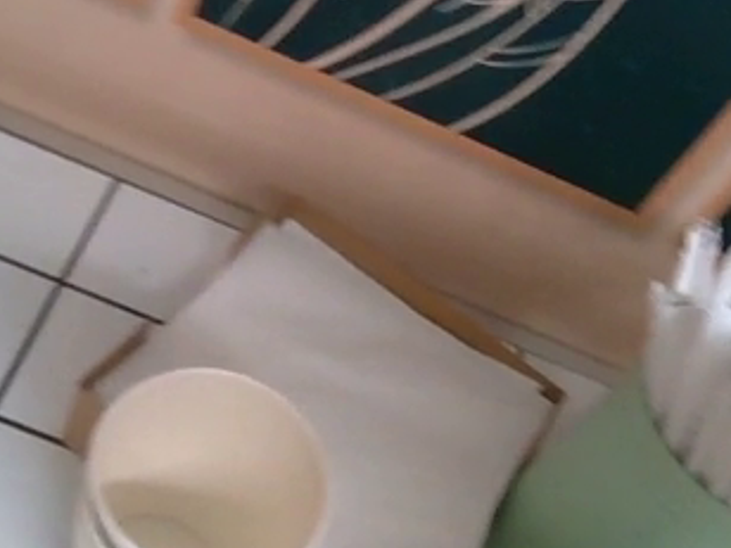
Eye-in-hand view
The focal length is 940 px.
**how far the surface at x=589, y=492 from the surface at x=487, y=311
(a) 231 mm (b) 341 mm**
a

**How far do you reckon the surface at x=89, y=544 is from the surface at x=274, y=506?
(a) 164 mm (b) 109 mm (c) 73 mm (d) 49 mm**
c

**How far does the surface at x=74, y=105 sit from the surface at x=24, y=359?
(a) 92 mm (b) 200 mm (c) 43 mm (d) 434 mm**
b

**Is the distance from the camera to the surface at x=89, y=544 greater than the distance to the surface at x=520, y=542?
(a) Yes (b) No**
b

**Camera distance of the surface at x=487, y=311?
(a) 355 mm (b) 685 mm**
b

**Estimate how far from the lens the surface at x=74, y=105 is.
(a) 1736 mm (b) 621 mm (c) 1038 mm**
b

**From where the camera stands, is the surface at x=589, y=492 or the surface at x=274, y=506 closer?
(a) the surface at x=274, y=506 (b) the surface at x=589, y=492**
a

**Find out if the surface at x=24, y=359 is farther than 220 mm from the camera
(a) Yes (b) No**
a

